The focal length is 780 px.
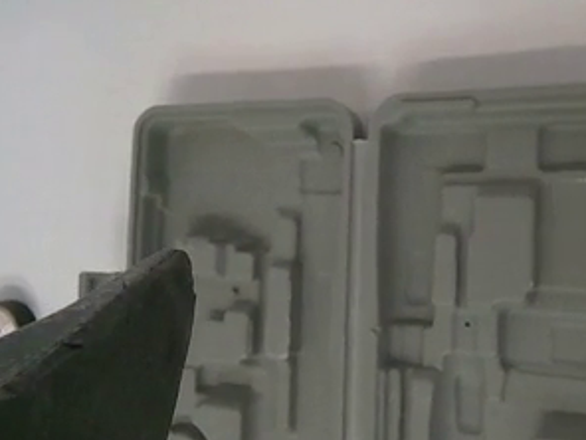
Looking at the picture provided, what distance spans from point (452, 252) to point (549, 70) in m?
0.087

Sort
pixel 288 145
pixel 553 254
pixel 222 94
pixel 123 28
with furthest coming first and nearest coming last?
pixel 123 28, pixel 222 94, pixel 288 145, pixel 553 254

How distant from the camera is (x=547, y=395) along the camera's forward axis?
0.973 ft

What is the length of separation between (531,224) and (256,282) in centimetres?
13.6

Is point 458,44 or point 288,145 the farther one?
point 288,145

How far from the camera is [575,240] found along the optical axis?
29.0 cm

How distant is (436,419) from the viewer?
1.056ft

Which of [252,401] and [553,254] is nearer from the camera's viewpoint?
[553,254]

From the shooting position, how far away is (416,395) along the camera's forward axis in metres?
0.324

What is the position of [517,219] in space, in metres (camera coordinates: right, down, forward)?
(0.090, 0.000, 0.300)

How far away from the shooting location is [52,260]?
462 mm

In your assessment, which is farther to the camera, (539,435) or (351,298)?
(351,298)

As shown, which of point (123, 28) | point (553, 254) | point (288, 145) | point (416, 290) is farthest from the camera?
point (123, 28)

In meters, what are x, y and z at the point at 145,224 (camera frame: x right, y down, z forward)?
(-0.074, 0.002, 0.412)

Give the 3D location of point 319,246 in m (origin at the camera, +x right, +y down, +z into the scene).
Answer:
(0.013, 0.012, 0.355)

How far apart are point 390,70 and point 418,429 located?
0.519 feet

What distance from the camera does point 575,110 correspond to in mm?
286

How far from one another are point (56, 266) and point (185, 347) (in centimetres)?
33.1

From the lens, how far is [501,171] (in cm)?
30.6

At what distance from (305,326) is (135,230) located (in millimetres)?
110

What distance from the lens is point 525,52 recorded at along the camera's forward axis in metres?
0.316

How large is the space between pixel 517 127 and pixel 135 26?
23.1cm

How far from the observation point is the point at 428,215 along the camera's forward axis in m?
0.323
